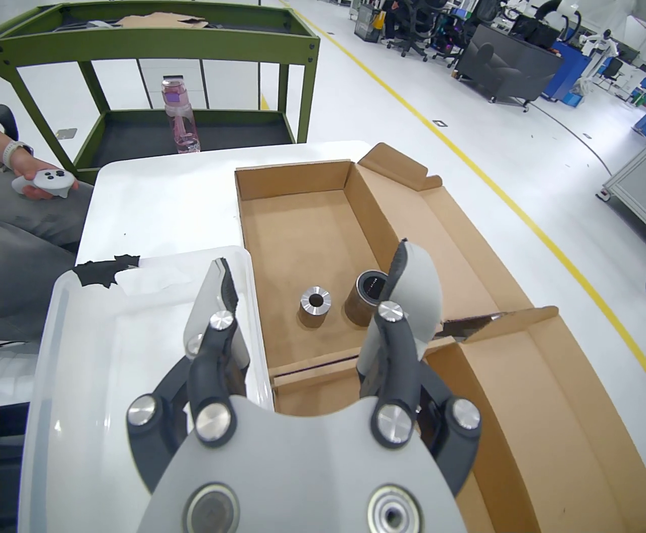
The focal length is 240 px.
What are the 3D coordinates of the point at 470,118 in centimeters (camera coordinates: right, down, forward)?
(158.0, -139.9, 233.5)

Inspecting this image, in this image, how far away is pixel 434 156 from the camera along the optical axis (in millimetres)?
1784

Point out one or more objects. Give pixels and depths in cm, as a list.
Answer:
- pink drink bottle (179, 119): 70.9 cm
- green metal cart (152, 36): 43.5 cm

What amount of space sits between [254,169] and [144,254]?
0.220m

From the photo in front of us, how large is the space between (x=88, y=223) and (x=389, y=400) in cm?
53.1

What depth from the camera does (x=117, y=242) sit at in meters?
0.380

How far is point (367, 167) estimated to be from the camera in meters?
0.457

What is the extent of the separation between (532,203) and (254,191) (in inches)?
82.18

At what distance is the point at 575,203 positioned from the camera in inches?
69.96

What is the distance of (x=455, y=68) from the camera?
3072mm

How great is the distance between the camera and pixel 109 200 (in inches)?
16.70

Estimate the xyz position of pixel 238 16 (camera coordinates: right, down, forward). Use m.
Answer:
(-0.232, -0.729, 0.685)

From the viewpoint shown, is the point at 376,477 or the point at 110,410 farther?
the point at 110,410

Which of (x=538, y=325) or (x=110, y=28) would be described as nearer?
(x=538, y=325)

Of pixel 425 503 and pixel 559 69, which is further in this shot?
pixel 559 69

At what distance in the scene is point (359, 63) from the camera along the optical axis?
280.1cm

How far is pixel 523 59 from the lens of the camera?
7.842 feet

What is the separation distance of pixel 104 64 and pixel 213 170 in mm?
2961
